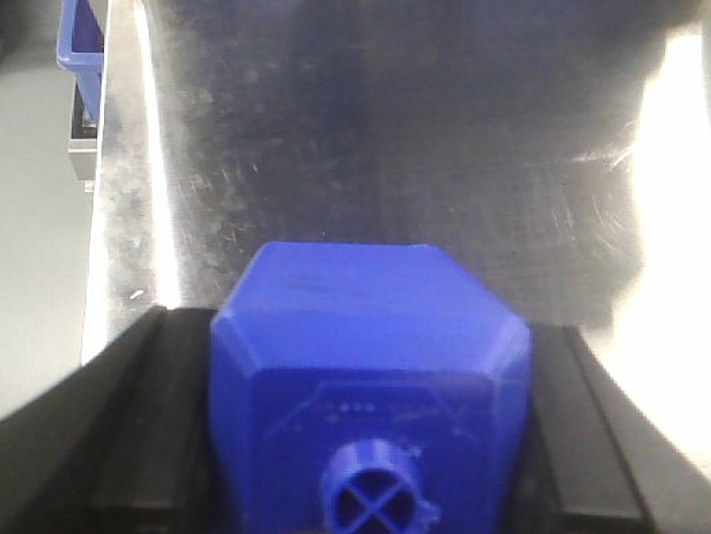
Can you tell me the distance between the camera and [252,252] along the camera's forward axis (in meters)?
0.345

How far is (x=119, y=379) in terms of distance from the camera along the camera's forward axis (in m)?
0.088

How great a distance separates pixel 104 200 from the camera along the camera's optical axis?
14.04 inches

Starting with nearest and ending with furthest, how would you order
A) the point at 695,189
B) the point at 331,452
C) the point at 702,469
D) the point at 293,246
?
the point at 331,452 → the point at 293,246 → the point at 702,469 → the point at 695,189

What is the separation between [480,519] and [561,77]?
0.367 m

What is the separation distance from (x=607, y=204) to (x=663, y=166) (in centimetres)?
4.4

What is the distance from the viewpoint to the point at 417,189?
14.50 inches

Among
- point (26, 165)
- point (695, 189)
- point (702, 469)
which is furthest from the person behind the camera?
point (26, 165)

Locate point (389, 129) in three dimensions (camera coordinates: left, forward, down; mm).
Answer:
(-20, 386, -81)

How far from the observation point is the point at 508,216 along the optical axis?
0.362 m

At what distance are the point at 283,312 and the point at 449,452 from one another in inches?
1.09

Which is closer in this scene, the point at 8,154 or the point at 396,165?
the point at 396,165

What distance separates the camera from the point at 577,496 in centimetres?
7.3

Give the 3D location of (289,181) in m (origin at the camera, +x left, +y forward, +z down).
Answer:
(0.037, 0.368, -0.048)

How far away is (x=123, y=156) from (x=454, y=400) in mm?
332

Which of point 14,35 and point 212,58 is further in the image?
point 14,35

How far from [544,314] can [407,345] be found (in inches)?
10.52

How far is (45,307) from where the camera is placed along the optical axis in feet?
4.451

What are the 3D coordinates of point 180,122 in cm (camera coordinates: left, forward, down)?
(10.3, 38.4, -8.5)

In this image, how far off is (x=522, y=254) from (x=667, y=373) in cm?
8.8

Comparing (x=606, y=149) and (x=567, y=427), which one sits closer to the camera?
(x=567, y=427)

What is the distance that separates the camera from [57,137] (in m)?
1.549

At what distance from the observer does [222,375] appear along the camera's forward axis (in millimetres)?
89
